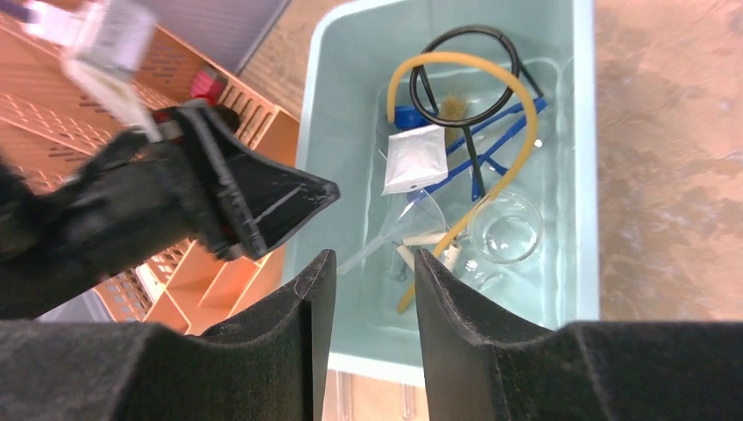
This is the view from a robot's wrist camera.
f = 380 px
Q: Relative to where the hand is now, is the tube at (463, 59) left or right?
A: right
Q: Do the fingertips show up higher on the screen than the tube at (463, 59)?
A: no
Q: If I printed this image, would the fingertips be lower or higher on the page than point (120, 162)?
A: lower
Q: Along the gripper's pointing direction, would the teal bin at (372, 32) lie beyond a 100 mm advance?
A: yes
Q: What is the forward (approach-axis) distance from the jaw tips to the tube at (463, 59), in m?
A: around 0.171 m
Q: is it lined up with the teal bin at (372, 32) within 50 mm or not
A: yes
